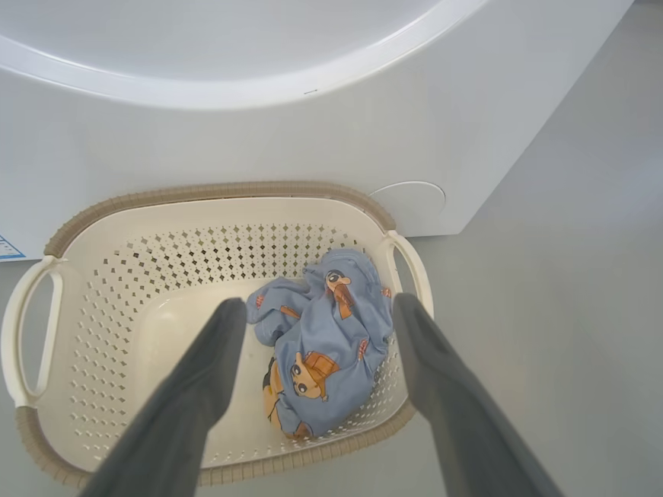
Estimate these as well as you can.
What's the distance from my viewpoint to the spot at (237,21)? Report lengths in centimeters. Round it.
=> The camera is 23cm from the spot at (237,21).
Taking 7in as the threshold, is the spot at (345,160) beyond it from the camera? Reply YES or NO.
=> YES
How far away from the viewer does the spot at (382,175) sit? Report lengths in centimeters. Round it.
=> About 36cm from the camera.
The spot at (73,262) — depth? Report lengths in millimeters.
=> The depth is 310mm.
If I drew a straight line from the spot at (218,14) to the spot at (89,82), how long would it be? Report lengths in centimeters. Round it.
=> That's roughly 10cm.
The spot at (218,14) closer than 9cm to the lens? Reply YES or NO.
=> NO
